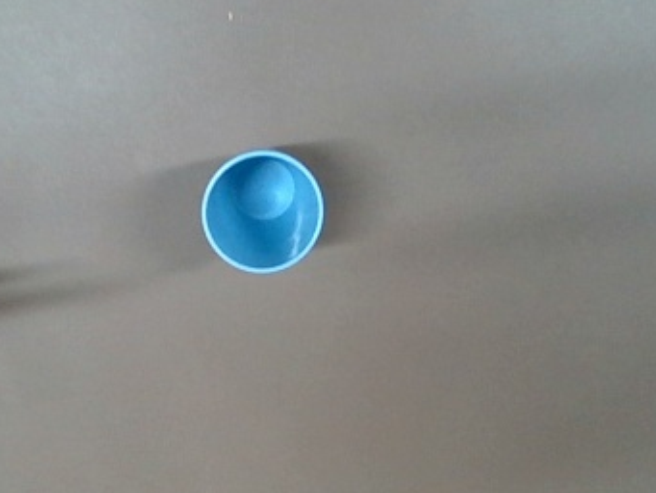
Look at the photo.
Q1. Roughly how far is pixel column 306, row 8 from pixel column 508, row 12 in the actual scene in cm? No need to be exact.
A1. Approximately 15 cm.

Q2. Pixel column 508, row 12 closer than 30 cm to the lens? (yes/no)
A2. no

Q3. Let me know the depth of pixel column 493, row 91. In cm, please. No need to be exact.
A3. Close to 58 cm.

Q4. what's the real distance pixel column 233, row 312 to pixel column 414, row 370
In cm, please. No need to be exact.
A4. Around 16 cm, point to point.

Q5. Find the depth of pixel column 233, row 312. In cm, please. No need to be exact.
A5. Roughly 60 cm.

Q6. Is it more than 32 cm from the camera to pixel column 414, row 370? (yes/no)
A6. yes

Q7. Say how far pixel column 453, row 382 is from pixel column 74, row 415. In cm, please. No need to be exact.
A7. Straight line: 32 cm.

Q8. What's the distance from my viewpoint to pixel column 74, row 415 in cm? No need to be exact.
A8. Its depth is about 61 cm.

